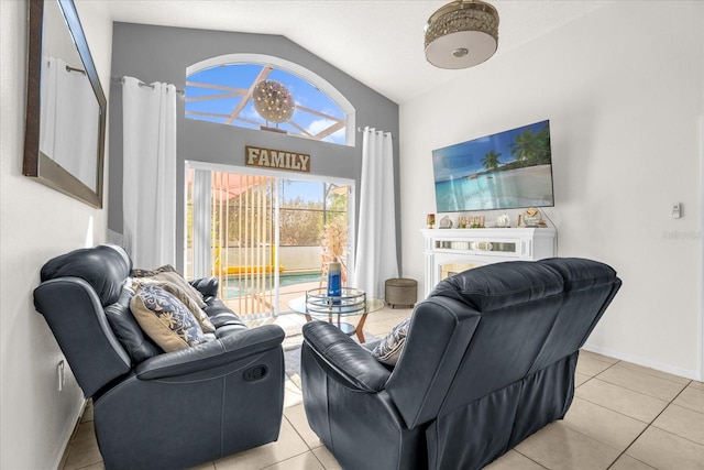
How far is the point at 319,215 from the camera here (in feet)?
17.8

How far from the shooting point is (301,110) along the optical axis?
471 cm

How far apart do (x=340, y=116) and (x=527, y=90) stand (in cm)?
252

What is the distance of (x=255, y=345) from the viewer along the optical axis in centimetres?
153

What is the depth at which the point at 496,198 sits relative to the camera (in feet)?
12.5

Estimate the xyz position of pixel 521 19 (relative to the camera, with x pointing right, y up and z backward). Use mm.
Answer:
(1669, 2117, -3344)

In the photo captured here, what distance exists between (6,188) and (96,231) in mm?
1906

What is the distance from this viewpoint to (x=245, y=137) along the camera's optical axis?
4.11m

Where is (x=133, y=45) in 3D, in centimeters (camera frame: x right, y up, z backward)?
(-225, 195, -351)

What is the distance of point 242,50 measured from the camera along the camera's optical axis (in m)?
4.10

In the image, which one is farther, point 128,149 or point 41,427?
point 128,149

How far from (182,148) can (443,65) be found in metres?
2.88

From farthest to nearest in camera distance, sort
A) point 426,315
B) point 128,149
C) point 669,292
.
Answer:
1. point 128,149
2. point 669,292
3. point 426,315

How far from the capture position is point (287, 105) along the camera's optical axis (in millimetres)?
4160

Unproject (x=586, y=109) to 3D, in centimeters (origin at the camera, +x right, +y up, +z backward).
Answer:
(221, 118, -320)

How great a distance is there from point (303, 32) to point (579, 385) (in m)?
4.51

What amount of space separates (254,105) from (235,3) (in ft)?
3.27

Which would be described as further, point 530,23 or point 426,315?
point 530,23

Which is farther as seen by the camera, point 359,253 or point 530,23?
point 359,253

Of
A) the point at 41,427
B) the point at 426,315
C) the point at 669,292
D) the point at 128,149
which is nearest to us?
the point at 426,315

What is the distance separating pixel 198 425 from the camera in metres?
1.51

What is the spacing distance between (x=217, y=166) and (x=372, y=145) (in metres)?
2.16

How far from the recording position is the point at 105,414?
1.34m
